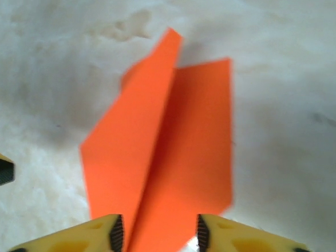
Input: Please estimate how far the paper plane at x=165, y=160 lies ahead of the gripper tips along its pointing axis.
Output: 7.6cm
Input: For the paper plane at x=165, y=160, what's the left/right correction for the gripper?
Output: right 0.4cm
